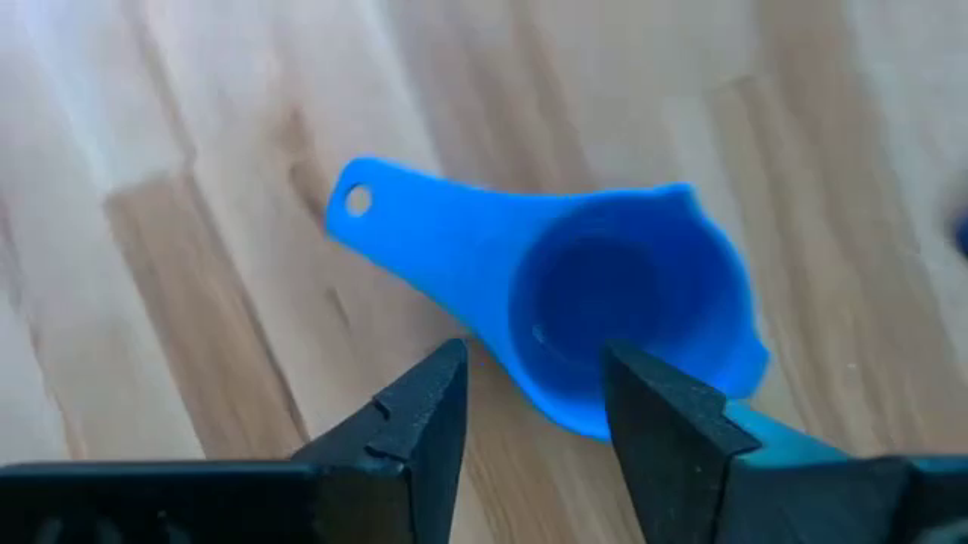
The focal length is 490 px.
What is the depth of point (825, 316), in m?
0.195
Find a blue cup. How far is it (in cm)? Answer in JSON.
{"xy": [605, 310], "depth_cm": 19.3}
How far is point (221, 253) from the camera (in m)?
0.197
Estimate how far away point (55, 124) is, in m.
0.194
